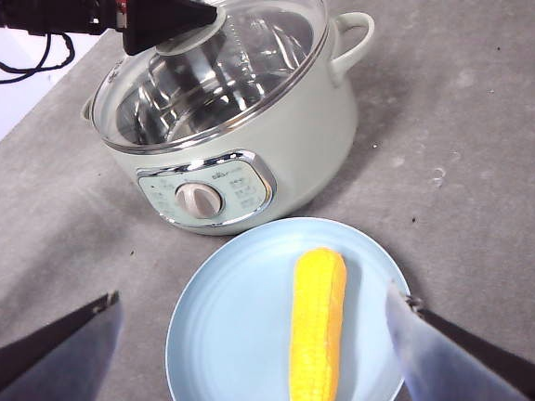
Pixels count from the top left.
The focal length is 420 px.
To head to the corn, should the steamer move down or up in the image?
down
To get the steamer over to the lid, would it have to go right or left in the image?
left
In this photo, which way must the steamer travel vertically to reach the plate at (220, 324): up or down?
down
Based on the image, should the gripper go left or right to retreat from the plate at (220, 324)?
right
